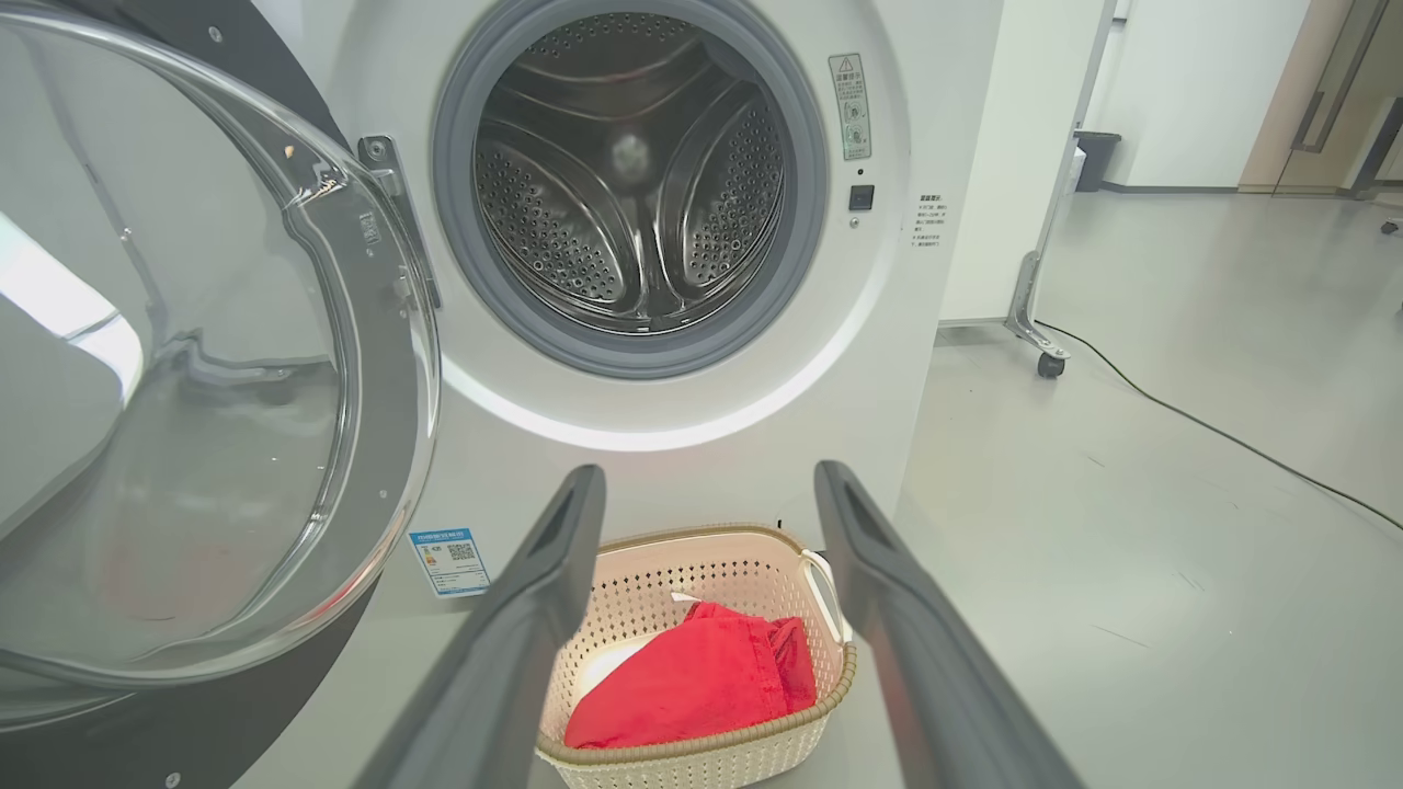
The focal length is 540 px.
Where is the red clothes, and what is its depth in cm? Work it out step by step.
Location: (702, 685)
Opposite edges: (593, 688), (809, 649)
Span in pixels = sqrt((809 - 593)^2 + (688 - 649)^2) = 219 px
True span ≈ 19.4 cm
Depth = focal length * true span / span in pixels = 540 * 19.4 / 219 = 47.8 cm
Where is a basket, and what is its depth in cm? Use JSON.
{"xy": [832, 685], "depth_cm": 42.7}
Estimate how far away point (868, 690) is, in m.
0.529
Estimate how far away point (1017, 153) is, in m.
1.002
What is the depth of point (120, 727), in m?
0.203
